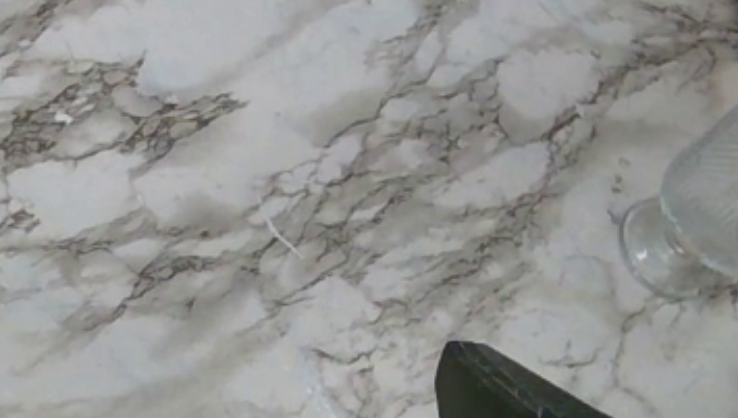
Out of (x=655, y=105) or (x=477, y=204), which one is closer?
(x=477, y=204)

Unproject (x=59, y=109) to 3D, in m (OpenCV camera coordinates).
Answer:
(-0.151, -0.049, 0.424)

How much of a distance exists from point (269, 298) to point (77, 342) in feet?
0.294

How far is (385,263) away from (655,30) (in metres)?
0.242

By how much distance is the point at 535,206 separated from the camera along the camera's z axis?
0.483m

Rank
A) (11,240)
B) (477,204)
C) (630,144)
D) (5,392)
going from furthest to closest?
(630,144) > (477,204) > (11,240) > (5,392)

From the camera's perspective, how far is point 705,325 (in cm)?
48.2

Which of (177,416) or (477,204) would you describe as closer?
(177,416)

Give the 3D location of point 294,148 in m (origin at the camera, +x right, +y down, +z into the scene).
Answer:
(-0.039, -0.030, 0.455)

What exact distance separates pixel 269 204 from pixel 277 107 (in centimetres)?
5.7

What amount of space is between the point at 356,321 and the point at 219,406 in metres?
0.078

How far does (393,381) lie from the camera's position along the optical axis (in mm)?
415

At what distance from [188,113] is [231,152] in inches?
1.19

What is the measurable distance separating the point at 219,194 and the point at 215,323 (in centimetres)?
6.6

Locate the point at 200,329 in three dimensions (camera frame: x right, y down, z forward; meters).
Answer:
(-0.076, 0.054, 0.397)

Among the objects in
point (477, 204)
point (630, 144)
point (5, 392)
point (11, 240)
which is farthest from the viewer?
point (630, 144)

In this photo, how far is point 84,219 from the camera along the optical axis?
1.322ft

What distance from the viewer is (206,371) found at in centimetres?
38.9

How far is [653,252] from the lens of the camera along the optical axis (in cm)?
47.5

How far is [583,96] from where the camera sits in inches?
20.74

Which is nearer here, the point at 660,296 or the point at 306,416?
the point at 306,416

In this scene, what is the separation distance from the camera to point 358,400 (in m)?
0.405

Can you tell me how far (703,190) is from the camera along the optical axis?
41.8 cm
